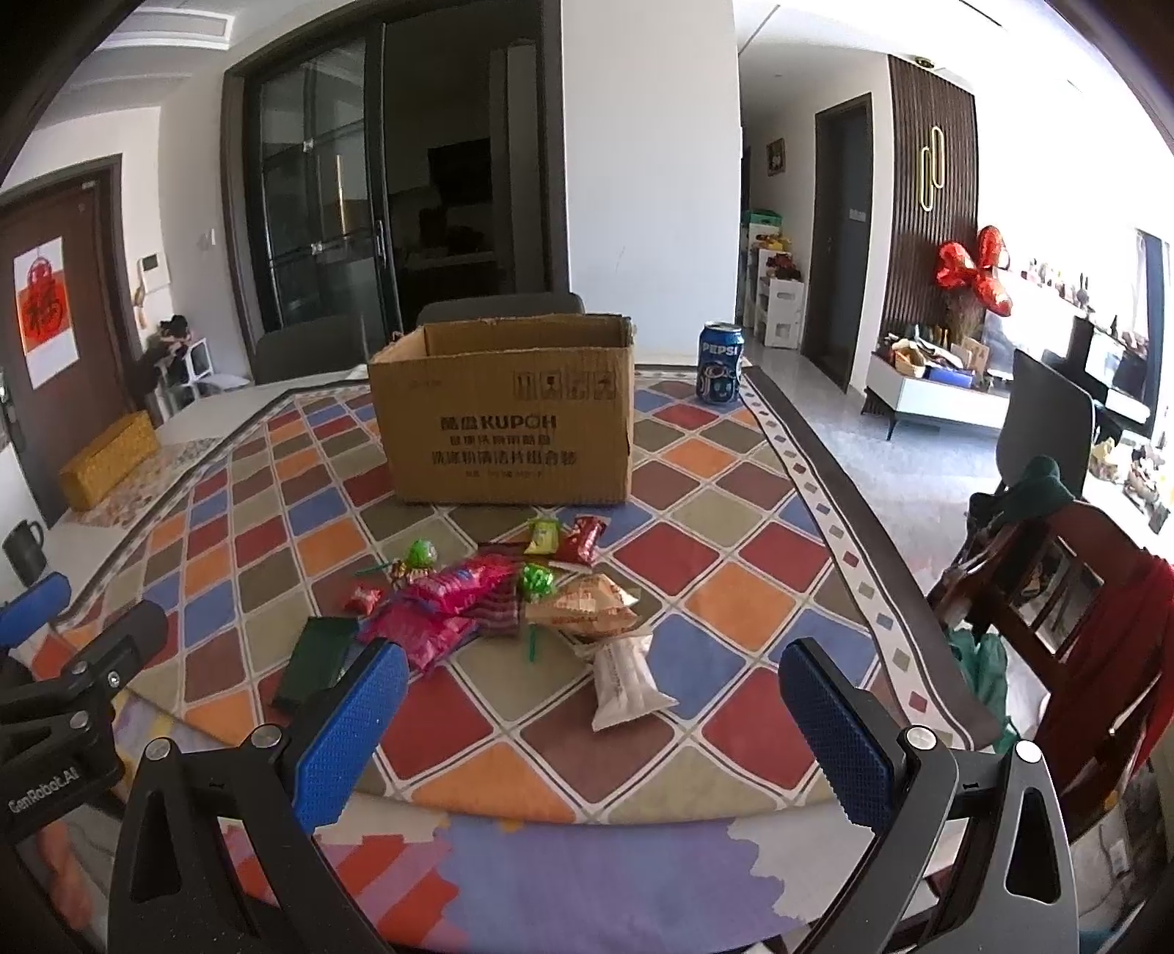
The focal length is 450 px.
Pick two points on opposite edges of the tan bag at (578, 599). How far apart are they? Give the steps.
True size ≈ 4.2 cm
Endpoints: (577, 575), (582, 639)
Apparent size = √((582 − 577)² + (639 − 575)²) = 64 px
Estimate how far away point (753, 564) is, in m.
0.356
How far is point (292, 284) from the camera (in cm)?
155.2
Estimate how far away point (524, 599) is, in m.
0.330
